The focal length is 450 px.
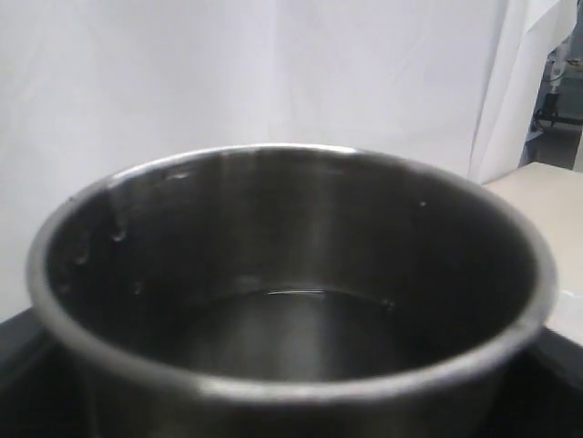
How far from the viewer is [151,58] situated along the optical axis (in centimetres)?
38.8

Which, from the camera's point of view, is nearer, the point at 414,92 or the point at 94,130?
the point at 94,130

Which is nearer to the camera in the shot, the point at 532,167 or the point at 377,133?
the point at 377,133

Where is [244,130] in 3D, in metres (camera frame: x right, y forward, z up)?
(-0.048, 0.473, 0.073)

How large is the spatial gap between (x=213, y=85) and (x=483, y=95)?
521mm

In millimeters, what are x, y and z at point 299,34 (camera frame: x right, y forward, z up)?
(10, 492, 180)

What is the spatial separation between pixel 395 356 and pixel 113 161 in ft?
1.07

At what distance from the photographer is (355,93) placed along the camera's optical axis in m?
0.57

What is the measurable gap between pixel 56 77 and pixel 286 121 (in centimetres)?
24.1

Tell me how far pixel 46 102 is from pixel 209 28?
6.25 inches

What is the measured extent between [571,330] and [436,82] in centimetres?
38.3

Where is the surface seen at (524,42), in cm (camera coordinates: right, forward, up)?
(39.9, 77.1, 26.6)

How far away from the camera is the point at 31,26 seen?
0.32m

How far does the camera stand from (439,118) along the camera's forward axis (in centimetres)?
70.5

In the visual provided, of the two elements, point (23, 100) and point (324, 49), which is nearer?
point (23, 100)

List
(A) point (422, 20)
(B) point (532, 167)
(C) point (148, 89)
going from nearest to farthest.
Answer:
1. (C) point (148, 89)
2. (A) point (422, 20)
3. (B) point (532, 167)

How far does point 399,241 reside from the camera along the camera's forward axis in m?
0.13

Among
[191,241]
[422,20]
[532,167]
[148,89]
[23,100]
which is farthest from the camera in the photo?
[532,167]

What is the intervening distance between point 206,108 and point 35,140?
0.15 meters

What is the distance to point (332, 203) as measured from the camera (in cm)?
13.3

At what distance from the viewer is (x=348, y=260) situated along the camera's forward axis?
137 mm

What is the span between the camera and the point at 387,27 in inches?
22.62

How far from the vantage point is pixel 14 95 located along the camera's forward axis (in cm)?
32.4
